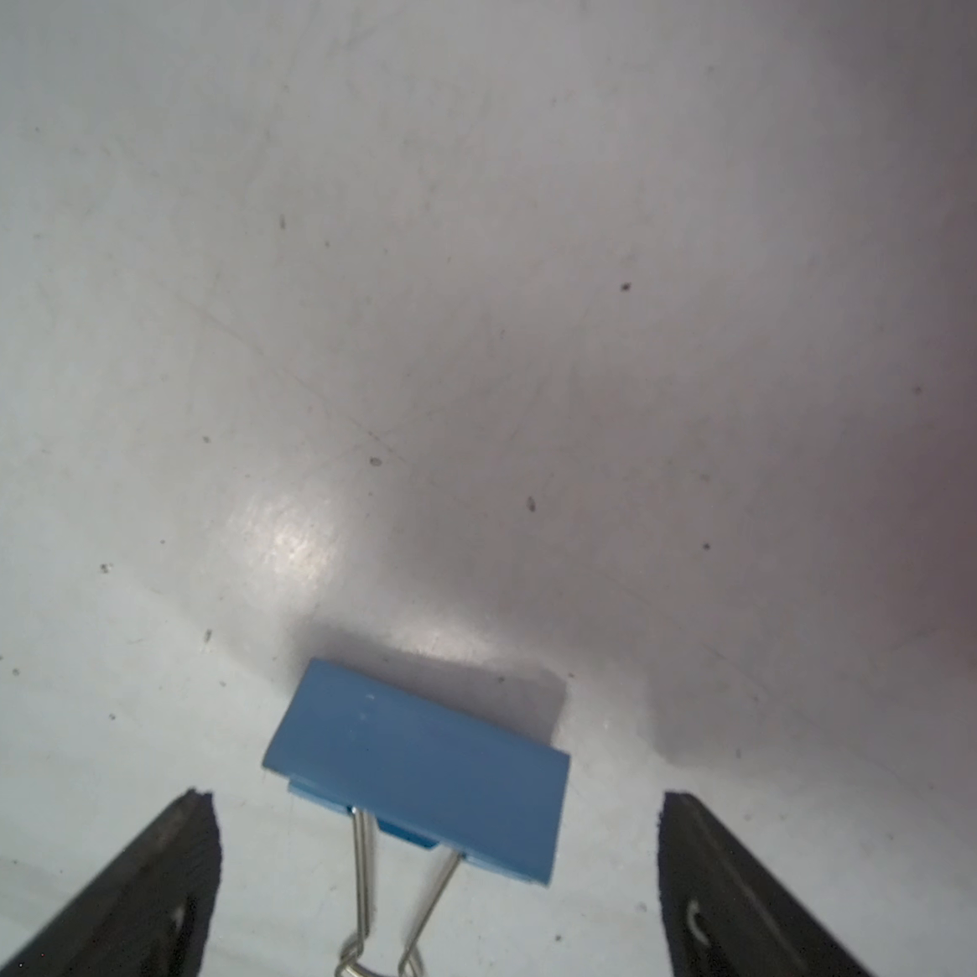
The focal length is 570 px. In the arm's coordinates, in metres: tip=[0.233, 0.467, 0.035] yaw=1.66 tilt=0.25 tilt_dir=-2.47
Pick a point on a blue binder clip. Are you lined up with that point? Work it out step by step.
Blue binder clip: at (427, 773)
Spot straight below the gripper: (443, 825)
Offset right in the picture ≈ -0.003 m
Offset up in the picture ≈ 0.006 m
Picture right, in the arm's axes = (cos(yaw), sin(yaw)) = (cos(1.66), sin(1.66)) = (-0.089, 0.996)
Picture up, in the arm's axes = (-sin(yaw), cos(yaw)) = (-0.996, -0.089)
Move = offset right × picture right + offset up × picture up = -0.003 × (-0.089, 0.996) + 0.006 × (-0.996, -0.089) = (-0.006, -0.004) m
New position = tip + move = (0.233, 0.467) + (-0.006, -0.004) = (0.227, 0.463) m
Distance to move = √((-0.006)² + (-0.004)²) = 0.007 m
Lined up (within 0.02 m)? 0.007 < 0.02, so yes
